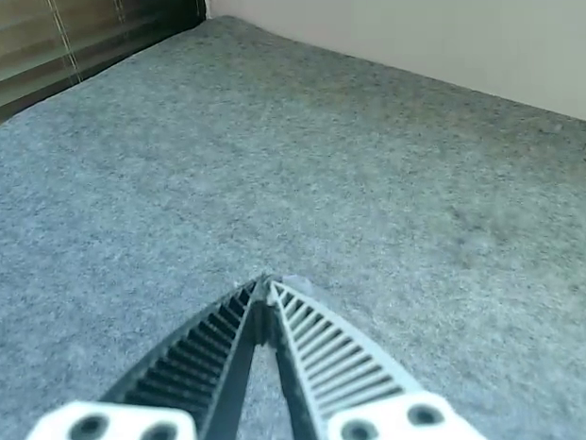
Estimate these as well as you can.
Input: Which object lies further away from the lens, the surface at 0,127 or the surface at 163,311?
Output: The surface at 0,127
Input: What's the range from the camera to the pale wall at 441,31?
Output: Approximately 427 mm
Input: Is distance camera to the surface at 162,112 smaller than 630 mm?
Output: Yep
Input: what depth is the surface at 208,279 at
Output: Approximately 282 mm
